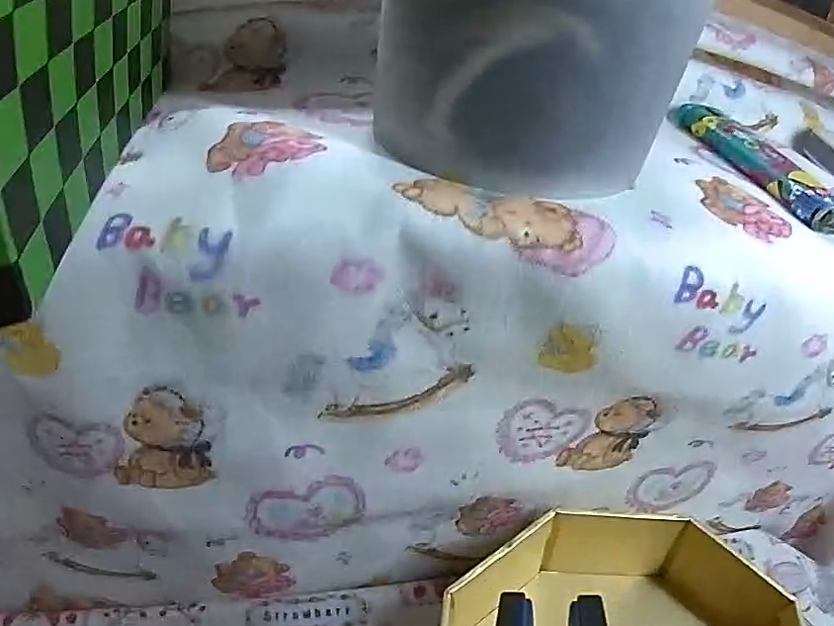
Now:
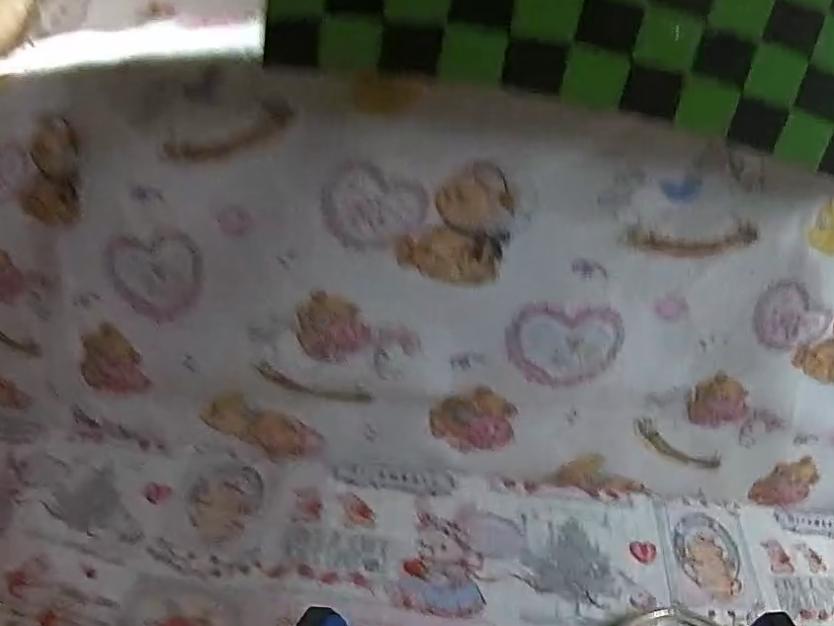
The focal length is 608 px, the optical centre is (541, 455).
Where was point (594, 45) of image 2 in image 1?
out of view
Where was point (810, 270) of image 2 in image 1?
[43, 397]
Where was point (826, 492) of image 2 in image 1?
[317, 575]
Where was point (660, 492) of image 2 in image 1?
[121, 606]
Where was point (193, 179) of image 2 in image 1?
out of view
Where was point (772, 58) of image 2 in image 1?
out of view
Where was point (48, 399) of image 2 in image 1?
out of view
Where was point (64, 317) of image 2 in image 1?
out of view
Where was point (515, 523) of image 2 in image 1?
out of view
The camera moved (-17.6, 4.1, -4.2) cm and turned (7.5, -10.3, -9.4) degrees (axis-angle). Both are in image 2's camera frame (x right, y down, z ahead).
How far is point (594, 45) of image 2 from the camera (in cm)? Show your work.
Same point in image 1: out of view, so can't triangulate
Depth ~ 10.6 cm
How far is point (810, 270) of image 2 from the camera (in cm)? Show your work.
Same point in image 1: (43, 397)
Lens distortion: too large to triangulate
Depth ~ 16.9 cm
